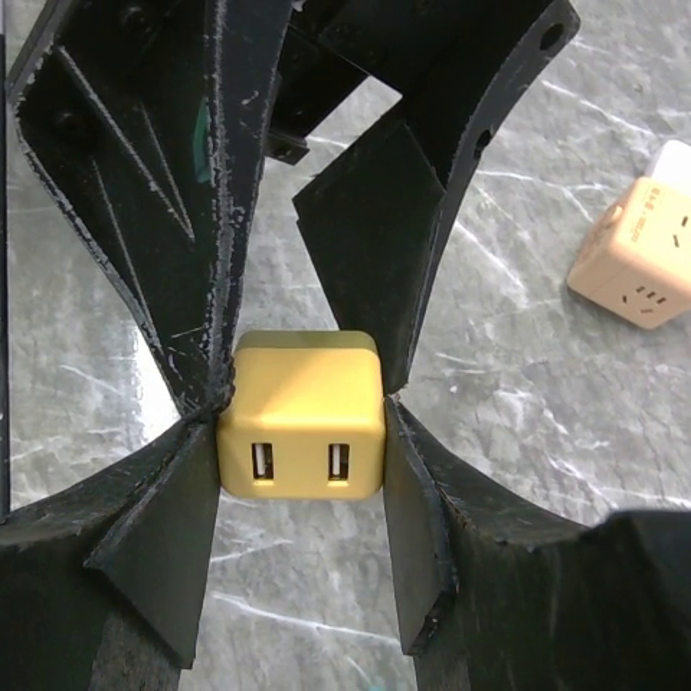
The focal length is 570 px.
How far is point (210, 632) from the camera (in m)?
0.29
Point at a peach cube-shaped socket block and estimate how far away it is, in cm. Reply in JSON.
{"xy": [649, 268], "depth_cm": 29.4}
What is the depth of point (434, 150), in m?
0.16
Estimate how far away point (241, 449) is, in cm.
13.0
